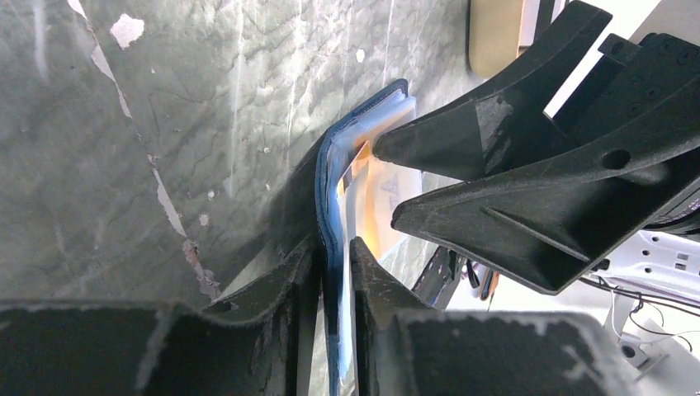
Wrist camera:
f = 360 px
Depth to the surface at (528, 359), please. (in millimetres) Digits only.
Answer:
31
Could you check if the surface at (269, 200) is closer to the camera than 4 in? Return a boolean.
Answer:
false
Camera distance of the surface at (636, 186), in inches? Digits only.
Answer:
5.2
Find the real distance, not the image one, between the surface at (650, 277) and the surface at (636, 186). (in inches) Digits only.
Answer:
12.6
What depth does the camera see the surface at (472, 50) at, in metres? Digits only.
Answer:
0.306
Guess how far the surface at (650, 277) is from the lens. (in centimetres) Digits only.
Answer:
36.3
